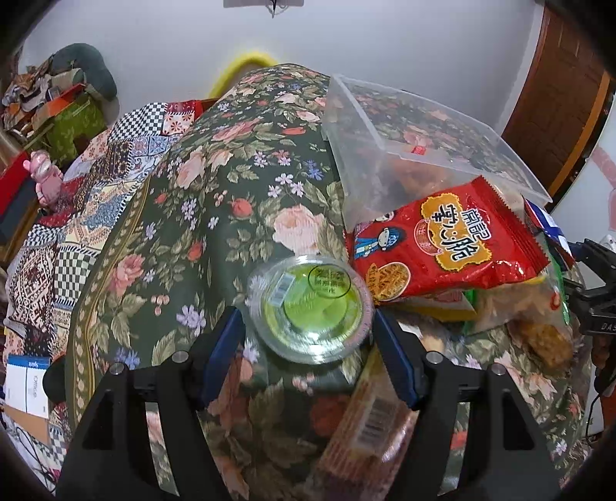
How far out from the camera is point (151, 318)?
15.5cm

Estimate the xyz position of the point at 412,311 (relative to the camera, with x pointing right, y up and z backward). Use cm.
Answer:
(6.3, -3.8, -13.0)

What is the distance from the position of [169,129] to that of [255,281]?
73.6 cm

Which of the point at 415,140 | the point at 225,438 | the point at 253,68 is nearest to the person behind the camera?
the point at 225,438

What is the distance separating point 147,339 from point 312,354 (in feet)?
0.46

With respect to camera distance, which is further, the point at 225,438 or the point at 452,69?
the point at 452,69

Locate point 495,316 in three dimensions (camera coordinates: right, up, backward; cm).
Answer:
(13.1, -4.7, -12.2)

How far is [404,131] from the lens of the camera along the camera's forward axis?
26.6 centimetres

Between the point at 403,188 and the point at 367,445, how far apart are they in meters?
0.15

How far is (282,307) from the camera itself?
0.11 m

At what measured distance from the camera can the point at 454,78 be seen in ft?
3.63

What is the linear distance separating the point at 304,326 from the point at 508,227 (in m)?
0.12

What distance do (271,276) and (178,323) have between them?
10.0cm

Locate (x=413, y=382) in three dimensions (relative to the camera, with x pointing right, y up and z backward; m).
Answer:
(0.035, -0.044, -0.063)

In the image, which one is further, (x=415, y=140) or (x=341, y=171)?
(x=415, y=140)

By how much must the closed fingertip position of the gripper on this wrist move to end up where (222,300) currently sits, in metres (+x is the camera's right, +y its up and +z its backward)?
(-0.054, 0.002, -0.008)

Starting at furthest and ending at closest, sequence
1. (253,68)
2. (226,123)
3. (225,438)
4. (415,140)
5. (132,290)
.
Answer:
(253,68), (226,123), (415,140), (132,290), (225,438)

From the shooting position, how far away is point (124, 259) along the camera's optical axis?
0.656 ft

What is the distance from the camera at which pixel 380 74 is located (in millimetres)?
1120

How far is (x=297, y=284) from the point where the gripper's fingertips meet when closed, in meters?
0.02

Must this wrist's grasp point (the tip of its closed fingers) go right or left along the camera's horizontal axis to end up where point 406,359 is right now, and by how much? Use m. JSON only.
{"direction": "right", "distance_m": 0.035}

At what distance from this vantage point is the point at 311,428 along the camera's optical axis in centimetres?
9.8

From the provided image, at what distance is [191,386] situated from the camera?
0.198ft

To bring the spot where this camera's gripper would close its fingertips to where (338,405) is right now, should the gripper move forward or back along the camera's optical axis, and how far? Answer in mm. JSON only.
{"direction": "back", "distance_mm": 22}

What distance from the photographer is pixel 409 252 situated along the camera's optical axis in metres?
0.12

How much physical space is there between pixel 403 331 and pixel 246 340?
0.275ft

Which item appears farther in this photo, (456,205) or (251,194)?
(251,194)
